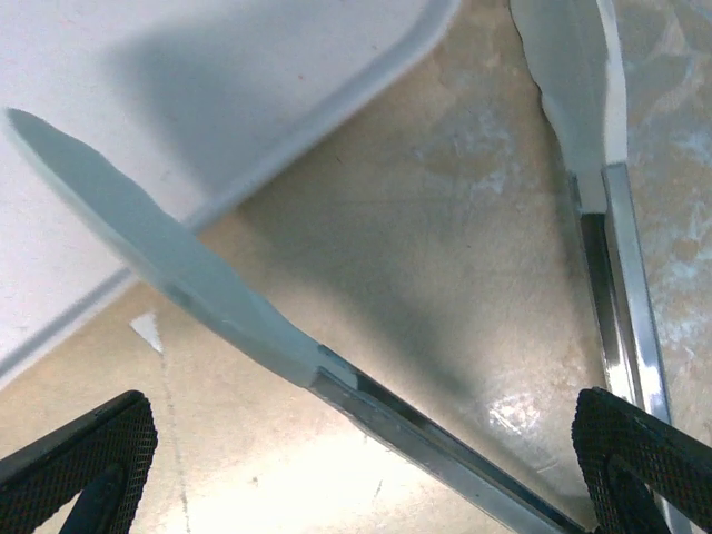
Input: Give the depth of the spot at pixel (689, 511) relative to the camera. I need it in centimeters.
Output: ~6.3 centimeters.
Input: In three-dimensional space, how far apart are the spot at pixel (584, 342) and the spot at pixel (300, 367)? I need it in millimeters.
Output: ~92 millimeters.
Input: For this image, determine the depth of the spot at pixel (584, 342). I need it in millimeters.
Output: ~137 millimeters.
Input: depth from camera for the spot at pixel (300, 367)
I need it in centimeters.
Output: ~10.2 centimeters.
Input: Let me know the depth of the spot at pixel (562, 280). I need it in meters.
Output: ~0.136 meters.
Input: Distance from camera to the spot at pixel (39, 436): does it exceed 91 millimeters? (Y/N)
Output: Y.
